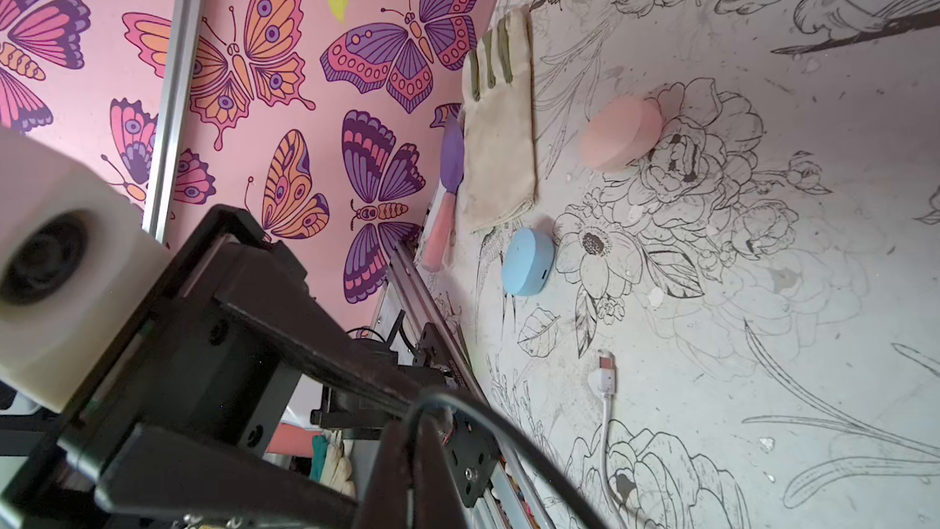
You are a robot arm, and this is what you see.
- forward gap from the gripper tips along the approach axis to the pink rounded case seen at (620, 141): 22 centimetres
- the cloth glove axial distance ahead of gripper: 39 centimetres
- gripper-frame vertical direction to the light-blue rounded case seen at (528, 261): down
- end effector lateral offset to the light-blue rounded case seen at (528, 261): 10 centimetres right
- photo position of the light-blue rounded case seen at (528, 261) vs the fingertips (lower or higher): higher
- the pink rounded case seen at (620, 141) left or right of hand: right
